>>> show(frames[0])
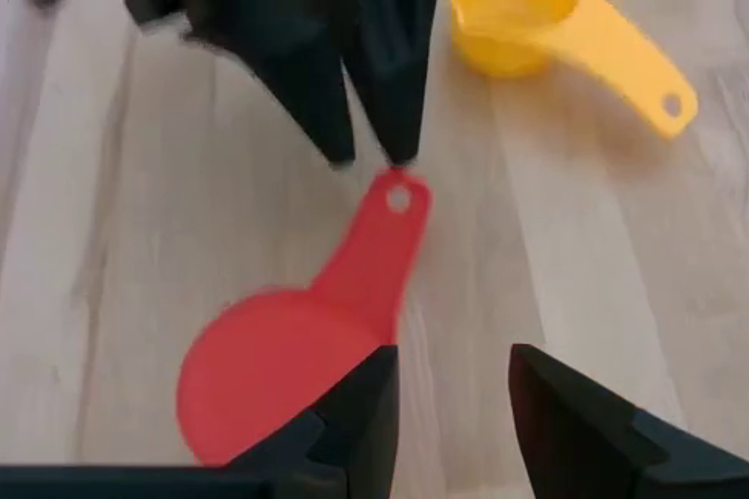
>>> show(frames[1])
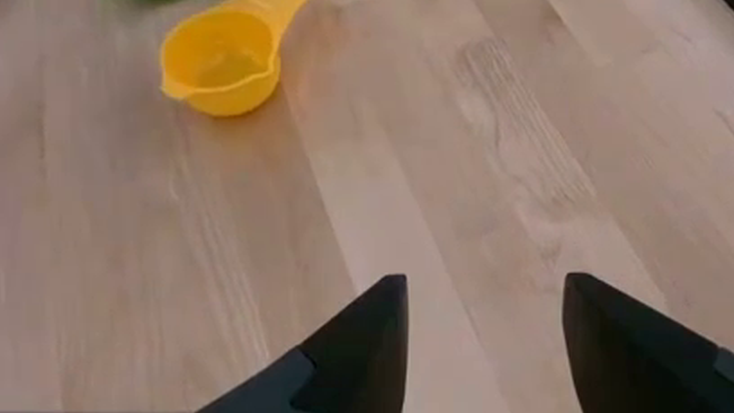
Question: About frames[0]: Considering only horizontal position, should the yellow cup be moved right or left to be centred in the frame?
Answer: Left.

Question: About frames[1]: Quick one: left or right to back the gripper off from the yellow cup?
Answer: Right.

